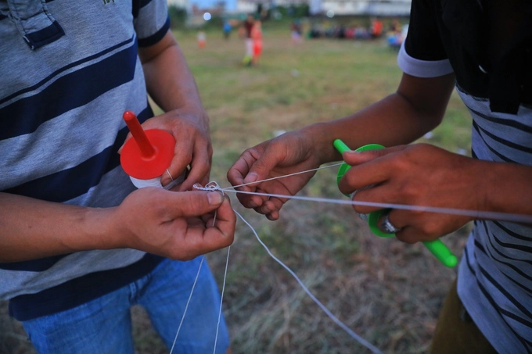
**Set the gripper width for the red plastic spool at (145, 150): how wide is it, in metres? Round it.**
0.06 metres

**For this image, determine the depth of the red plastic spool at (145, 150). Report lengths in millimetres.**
427 millimetres

